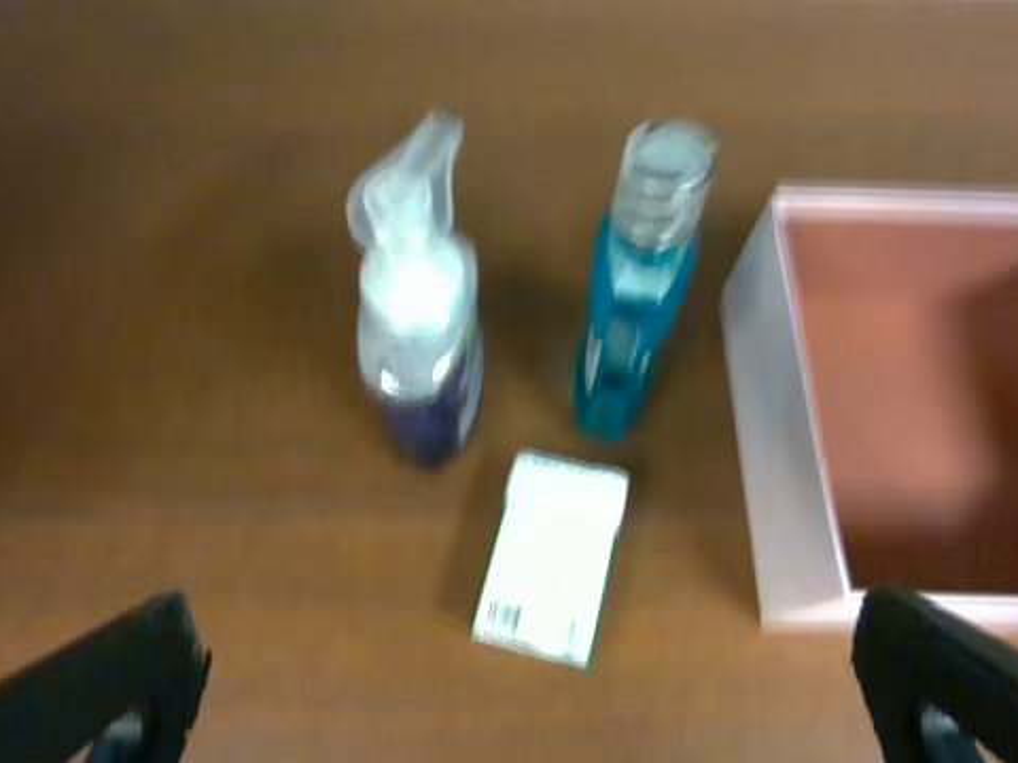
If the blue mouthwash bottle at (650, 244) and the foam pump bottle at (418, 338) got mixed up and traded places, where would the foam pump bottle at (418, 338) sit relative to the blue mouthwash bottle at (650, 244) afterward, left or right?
Right
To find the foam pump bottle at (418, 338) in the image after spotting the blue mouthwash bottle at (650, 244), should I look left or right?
Left
